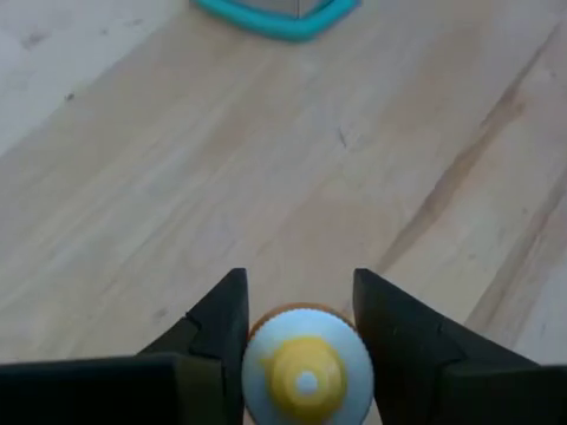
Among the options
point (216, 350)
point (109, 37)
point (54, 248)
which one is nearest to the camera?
point (216, 350)

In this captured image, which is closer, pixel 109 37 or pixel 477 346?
pixel 477 346

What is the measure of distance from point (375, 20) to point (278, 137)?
103mm

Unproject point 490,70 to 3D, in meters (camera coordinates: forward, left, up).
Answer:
(0.229, -0.122, 0.084)

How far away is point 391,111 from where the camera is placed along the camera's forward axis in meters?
0.216

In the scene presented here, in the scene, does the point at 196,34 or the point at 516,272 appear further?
the point at 196,34

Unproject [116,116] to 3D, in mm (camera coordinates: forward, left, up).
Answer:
(207, 92, 53)

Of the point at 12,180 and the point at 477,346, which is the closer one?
the point at 477,346

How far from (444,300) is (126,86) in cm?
20.2

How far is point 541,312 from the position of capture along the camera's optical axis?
0.181 metres

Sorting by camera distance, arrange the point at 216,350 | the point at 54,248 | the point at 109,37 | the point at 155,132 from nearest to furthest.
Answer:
1. the point at 216,350
2. the point at 54,248
3. the point at 155,132
4. the point at 109,37

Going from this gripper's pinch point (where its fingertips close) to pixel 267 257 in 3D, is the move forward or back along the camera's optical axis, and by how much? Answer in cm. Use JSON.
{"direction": "forward", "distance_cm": 7.4}

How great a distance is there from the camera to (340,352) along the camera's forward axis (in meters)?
0.075

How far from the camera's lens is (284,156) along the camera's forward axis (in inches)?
7.99

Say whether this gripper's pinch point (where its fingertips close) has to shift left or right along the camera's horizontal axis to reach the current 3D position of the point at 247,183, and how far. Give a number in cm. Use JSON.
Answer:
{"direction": "left", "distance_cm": 2.4}

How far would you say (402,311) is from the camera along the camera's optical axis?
0.259 ft

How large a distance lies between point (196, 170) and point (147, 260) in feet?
0.171

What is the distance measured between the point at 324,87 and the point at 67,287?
17.0 cm

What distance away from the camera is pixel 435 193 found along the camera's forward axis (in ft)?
0.656

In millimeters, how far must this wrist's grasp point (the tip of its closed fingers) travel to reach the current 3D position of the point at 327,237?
81

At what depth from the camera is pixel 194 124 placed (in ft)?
0.680

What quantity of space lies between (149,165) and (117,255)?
0.162ft

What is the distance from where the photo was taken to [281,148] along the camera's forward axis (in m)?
0.205

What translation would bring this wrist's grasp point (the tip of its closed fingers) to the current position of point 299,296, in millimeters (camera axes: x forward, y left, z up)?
(68, -2, -19)

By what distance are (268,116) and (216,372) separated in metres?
0.171

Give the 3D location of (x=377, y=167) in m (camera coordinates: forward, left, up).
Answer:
(0.204, -0.049, 0.024)

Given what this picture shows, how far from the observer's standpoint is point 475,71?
0.750ft
